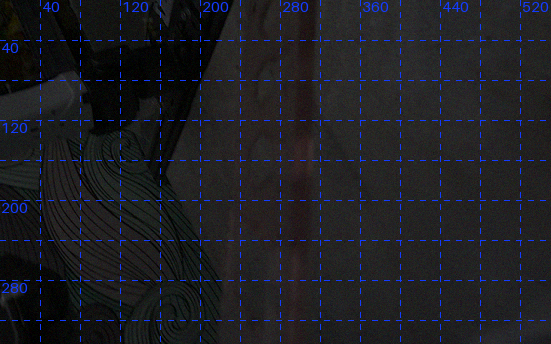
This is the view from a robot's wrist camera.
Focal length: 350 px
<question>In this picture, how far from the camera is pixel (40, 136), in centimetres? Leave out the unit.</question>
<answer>35.2</answer>
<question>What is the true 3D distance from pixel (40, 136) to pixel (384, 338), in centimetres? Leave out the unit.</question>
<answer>41.1</answer>
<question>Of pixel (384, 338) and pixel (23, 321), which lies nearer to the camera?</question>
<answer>pixel (23, 321)</answer>
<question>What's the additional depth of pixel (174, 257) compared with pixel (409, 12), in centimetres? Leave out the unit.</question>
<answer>43.7</answer>
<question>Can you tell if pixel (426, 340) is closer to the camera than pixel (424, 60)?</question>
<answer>Nope.</answer>
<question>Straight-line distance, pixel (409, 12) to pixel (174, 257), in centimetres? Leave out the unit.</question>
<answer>58.5</answer>
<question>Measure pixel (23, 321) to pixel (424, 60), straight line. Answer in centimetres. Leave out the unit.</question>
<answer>30.4</answer>
